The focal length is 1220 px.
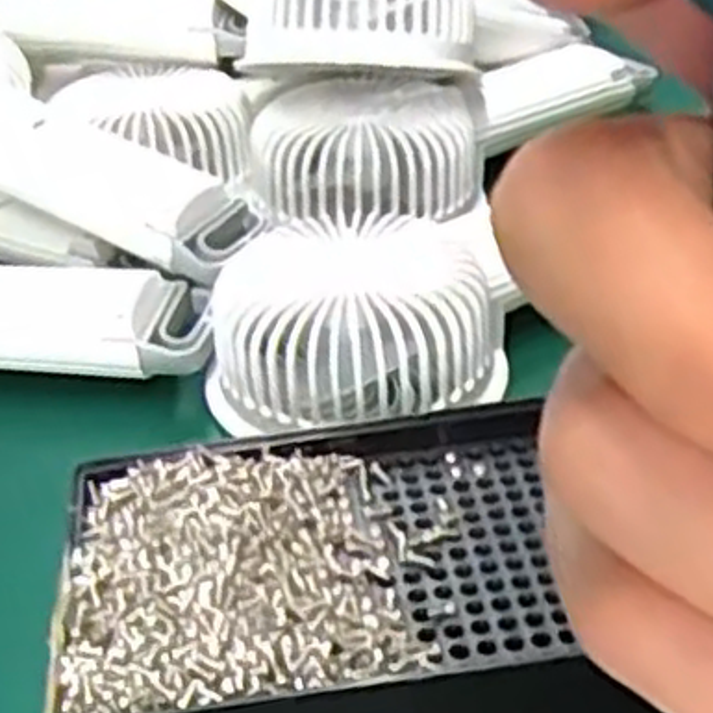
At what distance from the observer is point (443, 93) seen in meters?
0.454

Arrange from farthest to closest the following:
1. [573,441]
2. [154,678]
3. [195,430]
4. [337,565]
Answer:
[195,430] → [337,565] → [154,678] → [573,441]

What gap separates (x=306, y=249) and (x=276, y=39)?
0.094m

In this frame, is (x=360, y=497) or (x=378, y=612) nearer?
(x=378, y=612)

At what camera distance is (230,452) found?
0.315m

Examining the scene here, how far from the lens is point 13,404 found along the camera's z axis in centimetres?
37.1

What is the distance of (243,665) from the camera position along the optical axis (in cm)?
25.6

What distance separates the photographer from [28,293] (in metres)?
0.379

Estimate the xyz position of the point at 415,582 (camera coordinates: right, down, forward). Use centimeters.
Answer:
(1.4, 5.3, 28.3)

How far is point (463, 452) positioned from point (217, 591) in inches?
3.29

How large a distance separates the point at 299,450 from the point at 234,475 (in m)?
0.020

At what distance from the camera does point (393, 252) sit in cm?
36.2

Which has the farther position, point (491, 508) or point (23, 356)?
point (23, 356)

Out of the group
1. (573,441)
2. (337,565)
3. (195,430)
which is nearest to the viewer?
(573,441)

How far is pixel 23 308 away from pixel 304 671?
0.562ft

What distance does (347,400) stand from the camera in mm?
337

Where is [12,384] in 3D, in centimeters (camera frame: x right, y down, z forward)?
(-10.7, 0.9, 37.4)

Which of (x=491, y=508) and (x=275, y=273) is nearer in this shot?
(x=491, y=508)

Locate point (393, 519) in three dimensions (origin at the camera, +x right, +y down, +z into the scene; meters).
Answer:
(0.009, 0.041, 0.302)

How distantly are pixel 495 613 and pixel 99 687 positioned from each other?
0.293 ft

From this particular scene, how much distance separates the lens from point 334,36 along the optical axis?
41.3 centimetres

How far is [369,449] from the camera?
1.051 feet

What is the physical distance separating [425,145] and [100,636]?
21.9cm
